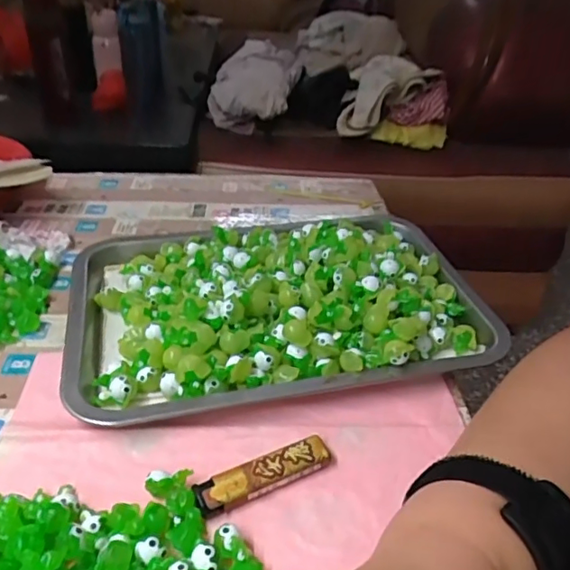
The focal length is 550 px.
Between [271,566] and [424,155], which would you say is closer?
[271,566]

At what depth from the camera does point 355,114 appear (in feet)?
3.208

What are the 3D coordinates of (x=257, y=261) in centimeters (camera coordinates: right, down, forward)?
(-2.2, -1.9, 43.7)

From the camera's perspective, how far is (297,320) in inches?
15.02

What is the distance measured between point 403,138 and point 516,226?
312 mm

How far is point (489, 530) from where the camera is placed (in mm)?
219

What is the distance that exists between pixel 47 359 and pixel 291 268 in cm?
19.0

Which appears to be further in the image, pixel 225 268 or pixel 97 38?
pixel 97 38

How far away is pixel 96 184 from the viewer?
1.950 feet

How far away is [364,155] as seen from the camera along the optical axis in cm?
102.8

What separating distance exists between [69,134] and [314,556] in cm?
101.8

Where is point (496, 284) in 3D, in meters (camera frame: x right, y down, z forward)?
(0.467, -0.001, 1.213)

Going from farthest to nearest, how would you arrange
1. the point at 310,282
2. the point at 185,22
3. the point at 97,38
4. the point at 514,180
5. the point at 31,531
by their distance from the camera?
the point at 185,22
the point at 97,38
the point at 514,180
the point at 310,282
the point at 31,531

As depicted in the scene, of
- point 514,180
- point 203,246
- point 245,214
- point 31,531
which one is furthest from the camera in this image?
point 514,180

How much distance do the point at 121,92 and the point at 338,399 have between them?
0.934 metres

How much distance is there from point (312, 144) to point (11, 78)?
68.2 centimetres

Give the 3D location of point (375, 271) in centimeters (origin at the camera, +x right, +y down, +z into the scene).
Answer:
(6.9, -1.0, 41.8)

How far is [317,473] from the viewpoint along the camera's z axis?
32.1 cm

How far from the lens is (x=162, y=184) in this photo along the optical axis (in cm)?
59.3

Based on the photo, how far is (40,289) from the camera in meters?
0.433

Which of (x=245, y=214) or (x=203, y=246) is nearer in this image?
(x=203, y=246)

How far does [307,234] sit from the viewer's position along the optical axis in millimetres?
467

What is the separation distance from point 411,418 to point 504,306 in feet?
3.323
